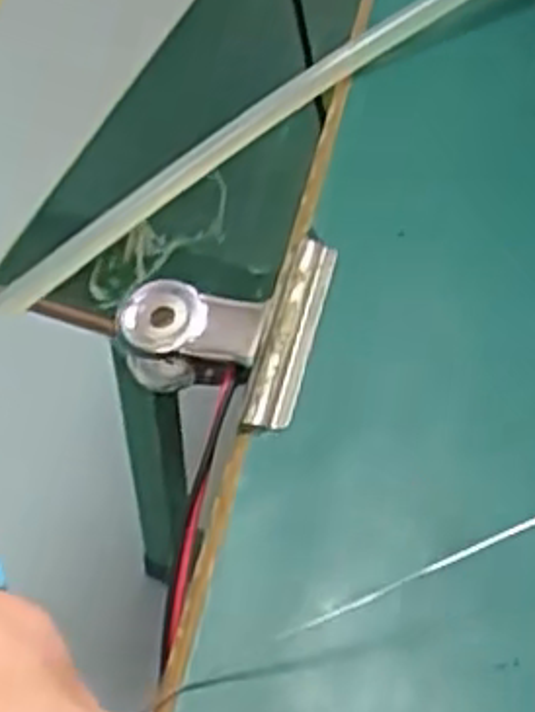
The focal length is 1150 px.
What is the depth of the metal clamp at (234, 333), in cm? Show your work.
Edges: (115, 319), (320, 319)
Real size: about 4.7 cm
Size in the image = 320 - 115 = 205 px
Depth = focal length * real size / size in the image = 1150 * 4.7 / 205 = 26.4 cm
